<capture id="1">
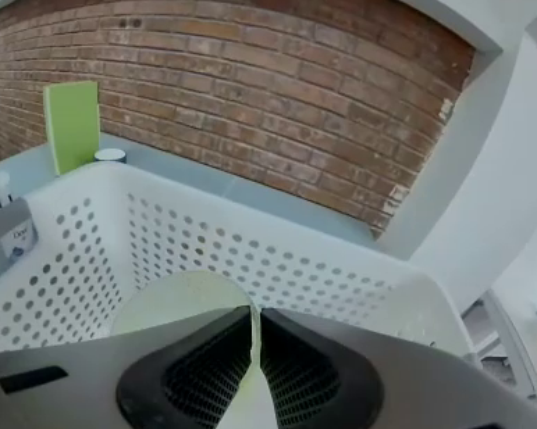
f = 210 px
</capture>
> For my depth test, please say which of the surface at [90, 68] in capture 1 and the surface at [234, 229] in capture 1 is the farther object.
the surface at [90, 68] in capture 1
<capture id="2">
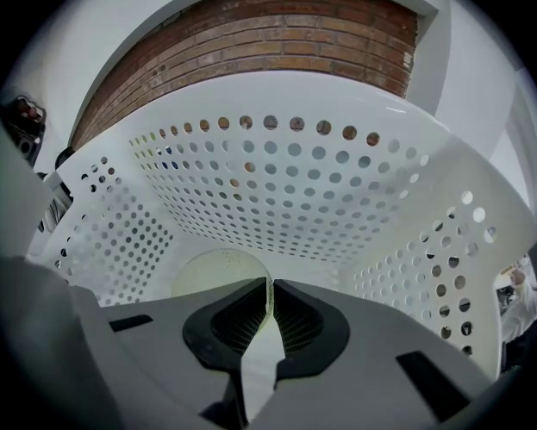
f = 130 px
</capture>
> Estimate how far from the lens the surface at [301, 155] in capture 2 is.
roughly 8.2 centimeters
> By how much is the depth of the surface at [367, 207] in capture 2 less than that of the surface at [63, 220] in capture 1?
3.2 centimeters
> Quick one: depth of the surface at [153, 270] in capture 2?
roughly 16.2 centimeters
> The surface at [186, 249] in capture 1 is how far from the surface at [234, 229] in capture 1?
roughly 6.0 centimeters
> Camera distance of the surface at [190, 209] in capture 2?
roughly 15.7 centimeters
